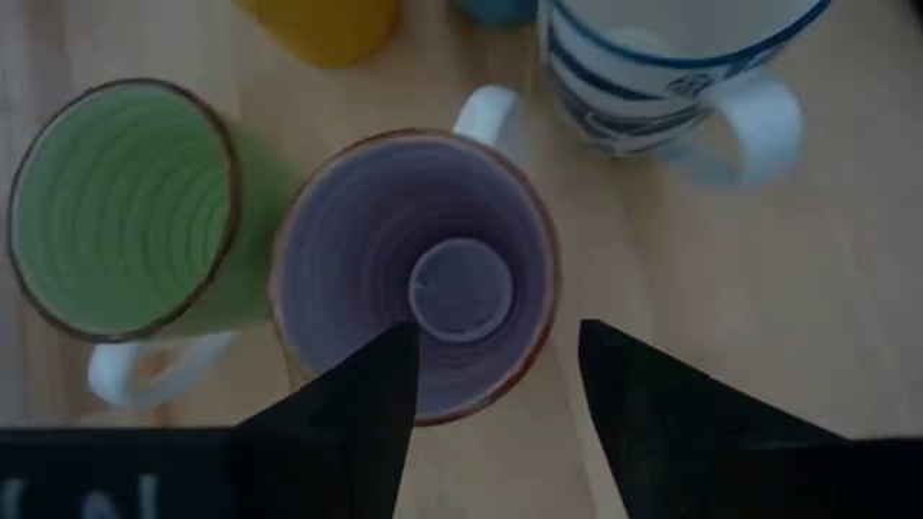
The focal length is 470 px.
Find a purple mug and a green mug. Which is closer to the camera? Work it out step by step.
Purple mug: pixel (395, 186), depth ≈ 15.8 cm
Green mug: pixel (152, 193), depth ≈ 18.7 cm
Comparison: 15.8 < 18.7
Closer to the camera: purple mug
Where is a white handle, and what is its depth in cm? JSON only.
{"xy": [117, 384], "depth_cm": 16.6}
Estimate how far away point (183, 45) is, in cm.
27.8
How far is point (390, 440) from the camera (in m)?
0.079
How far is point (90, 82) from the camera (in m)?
0.286
